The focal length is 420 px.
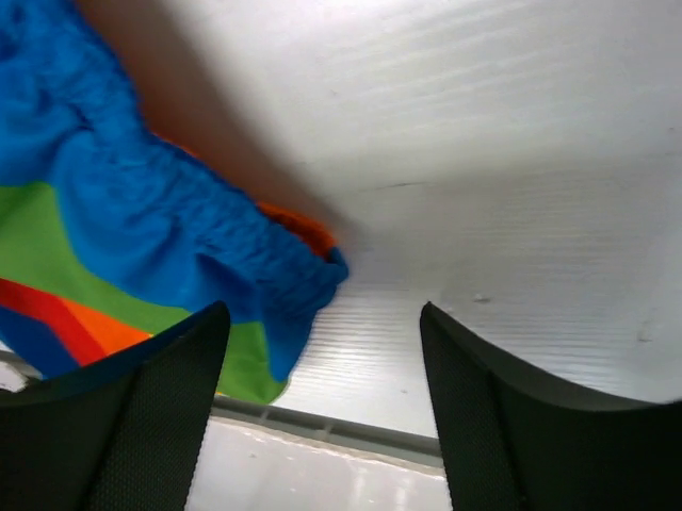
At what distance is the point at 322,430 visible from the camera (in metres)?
0.287

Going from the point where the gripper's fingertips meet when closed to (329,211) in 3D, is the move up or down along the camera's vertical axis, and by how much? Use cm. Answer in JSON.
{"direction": "up", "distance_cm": 3.5}

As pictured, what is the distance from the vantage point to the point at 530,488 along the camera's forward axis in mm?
67

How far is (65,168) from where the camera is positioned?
13.2cm

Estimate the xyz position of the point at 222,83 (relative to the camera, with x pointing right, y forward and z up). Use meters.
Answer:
(-0.036, 0.130, 0.056)

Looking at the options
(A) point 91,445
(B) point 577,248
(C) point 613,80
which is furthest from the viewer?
(B) point 577,248

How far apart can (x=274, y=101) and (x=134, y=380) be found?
0.087 metres

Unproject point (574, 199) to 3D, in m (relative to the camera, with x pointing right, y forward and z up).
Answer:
(0.063, 0.111, 0.017)

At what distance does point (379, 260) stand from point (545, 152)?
6.6 centimetres

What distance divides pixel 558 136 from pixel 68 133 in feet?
0.455

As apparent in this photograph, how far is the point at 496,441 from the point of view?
79 millimetres

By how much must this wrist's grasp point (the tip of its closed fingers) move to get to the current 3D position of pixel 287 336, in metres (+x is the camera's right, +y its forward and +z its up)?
(-0.013, 0.010, -0.011)

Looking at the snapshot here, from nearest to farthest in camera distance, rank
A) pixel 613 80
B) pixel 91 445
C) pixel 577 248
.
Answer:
1. pixel 91 445
2. pixel 613 80
3. pixel 577 248

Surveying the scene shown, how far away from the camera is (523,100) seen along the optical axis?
10.1cm

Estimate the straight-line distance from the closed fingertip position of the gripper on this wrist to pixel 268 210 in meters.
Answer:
0.041

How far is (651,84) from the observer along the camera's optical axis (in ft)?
0.291

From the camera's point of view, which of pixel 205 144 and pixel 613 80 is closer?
pixel 613 80

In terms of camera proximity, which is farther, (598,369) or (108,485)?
(598,369)

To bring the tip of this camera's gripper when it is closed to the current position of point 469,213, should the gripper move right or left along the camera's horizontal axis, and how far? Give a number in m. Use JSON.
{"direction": "right", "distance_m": 0.046}

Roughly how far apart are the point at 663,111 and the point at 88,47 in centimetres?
14.0

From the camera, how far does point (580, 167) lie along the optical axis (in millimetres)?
105

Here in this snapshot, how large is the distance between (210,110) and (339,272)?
0.231 ft

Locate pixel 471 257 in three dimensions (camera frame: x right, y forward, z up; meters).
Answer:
(0.044, 0.137, 0.002)

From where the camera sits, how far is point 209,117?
0.141m

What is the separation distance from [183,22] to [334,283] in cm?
9.5

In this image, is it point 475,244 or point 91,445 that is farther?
point 475,244

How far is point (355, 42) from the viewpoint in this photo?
0.349 ft
